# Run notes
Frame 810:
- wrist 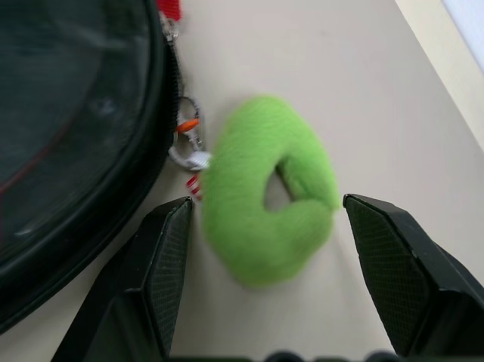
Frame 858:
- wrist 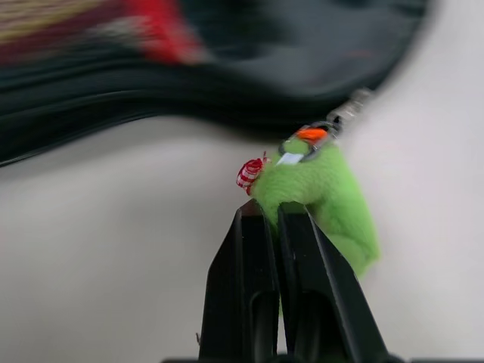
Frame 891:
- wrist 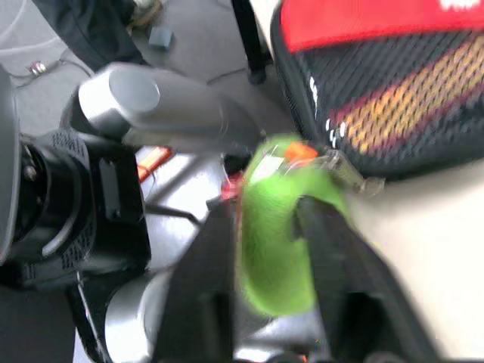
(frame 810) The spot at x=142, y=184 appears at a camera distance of 0.09 meters.
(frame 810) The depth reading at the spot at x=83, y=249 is 0.08 meters.
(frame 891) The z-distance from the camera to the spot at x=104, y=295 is 0.25 meters.
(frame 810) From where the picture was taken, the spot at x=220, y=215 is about 0.09 meters away.
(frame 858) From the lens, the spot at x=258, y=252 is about 0.07 meters away.
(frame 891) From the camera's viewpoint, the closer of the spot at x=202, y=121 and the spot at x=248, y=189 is the spot at x=248, y=189.
